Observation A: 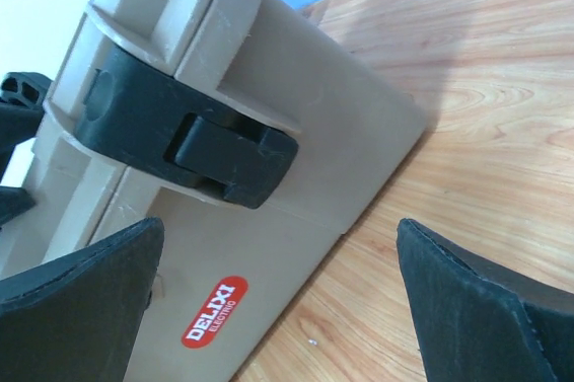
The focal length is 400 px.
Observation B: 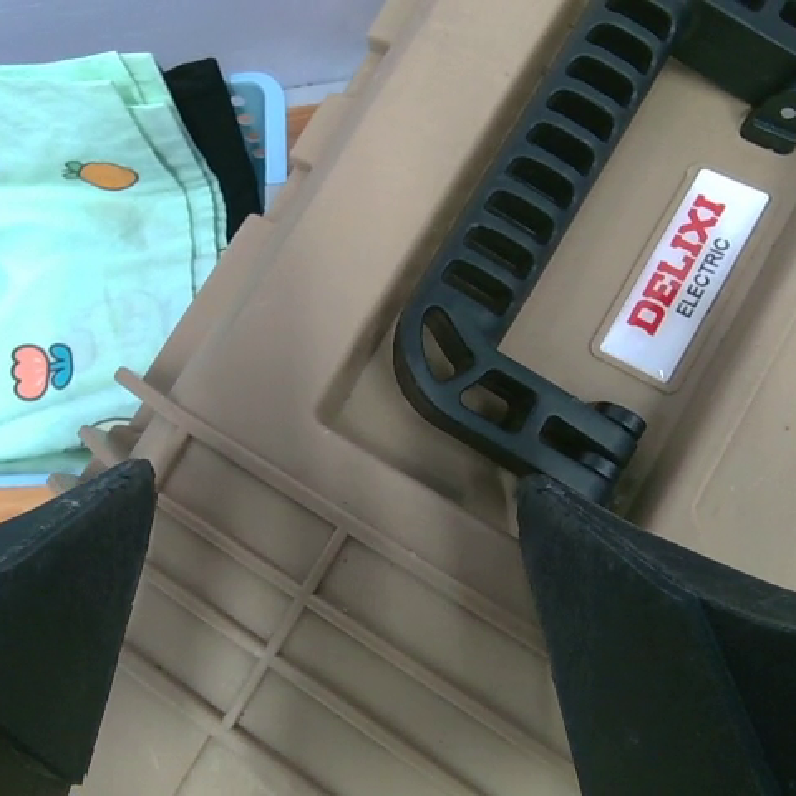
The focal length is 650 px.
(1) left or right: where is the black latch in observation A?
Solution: Left
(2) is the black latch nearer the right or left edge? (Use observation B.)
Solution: Right
